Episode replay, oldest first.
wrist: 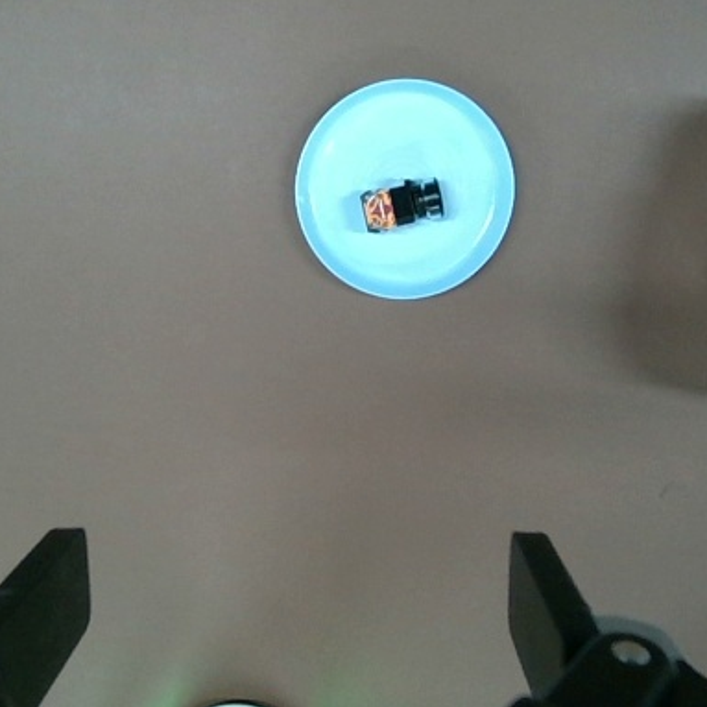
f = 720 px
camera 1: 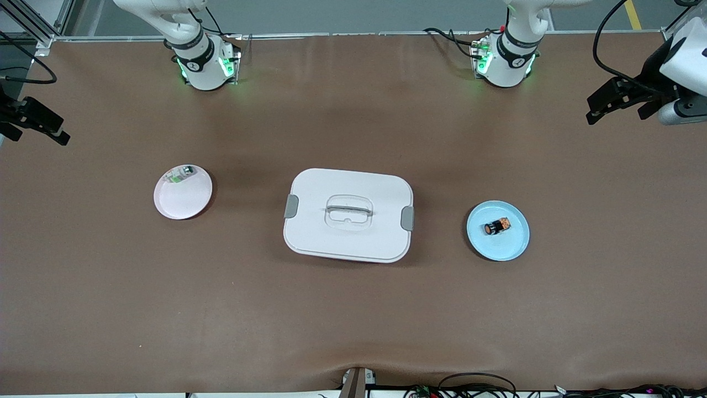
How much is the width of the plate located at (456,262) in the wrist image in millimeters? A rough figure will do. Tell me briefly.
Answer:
187 millimetres wide.
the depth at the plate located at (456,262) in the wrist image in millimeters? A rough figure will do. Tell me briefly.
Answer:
Depth: 627 millimetres.
